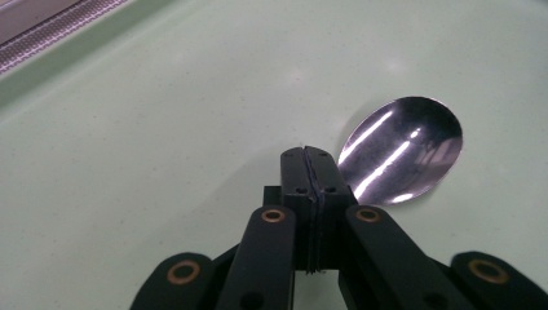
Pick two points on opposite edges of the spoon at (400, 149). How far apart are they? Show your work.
Physical size ≈ 4.0 cm
Edge pixels: (375, 111), (427, 190)
Size in pixels = √((427 - 375)² + (190 - 111)²) = 95 px
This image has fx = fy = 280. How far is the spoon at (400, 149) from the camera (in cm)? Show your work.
Depth = focal length × physical size / size in pixels = 280 × 4.0 / 95 = 11.8 cm
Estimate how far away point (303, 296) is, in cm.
8.8
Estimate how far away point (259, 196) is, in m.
0.114
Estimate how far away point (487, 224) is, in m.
0.111
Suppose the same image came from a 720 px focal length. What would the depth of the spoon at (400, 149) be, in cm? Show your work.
Depth = focal length × physical size / size in pixels = 720 × 4.0 / 95 = 30.3 cm
